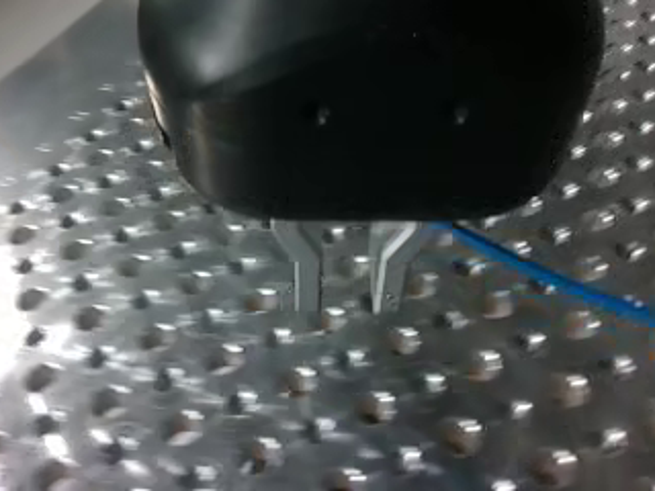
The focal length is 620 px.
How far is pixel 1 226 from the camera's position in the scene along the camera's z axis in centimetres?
19.3

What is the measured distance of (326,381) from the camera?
0.151m

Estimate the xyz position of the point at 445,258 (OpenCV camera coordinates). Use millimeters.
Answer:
(33, 4, 177)

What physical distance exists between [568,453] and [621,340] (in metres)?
0.036

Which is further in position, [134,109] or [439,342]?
[134,109]

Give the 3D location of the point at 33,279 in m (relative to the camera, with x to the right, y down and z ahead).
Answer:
(-0.085, 0.010, 0.177)

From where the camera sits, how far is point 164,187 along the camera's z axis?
0.204 m

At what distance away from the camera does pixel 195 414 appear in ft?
0.477

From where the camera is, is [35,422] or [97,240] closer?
[35,422]

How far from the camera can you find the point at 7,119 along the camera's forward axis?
23.5 centimetres

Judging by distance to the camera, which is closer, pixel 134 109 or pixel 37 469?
pixel 37 469

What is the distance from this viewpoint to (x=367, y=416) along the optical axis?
144mm

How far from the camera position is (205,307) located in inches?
6.61

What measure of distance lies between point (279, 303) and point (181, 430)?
0.140 feet

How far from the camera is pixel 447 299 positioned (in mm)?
167

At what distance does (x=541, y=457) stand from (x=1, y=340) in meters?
0.137
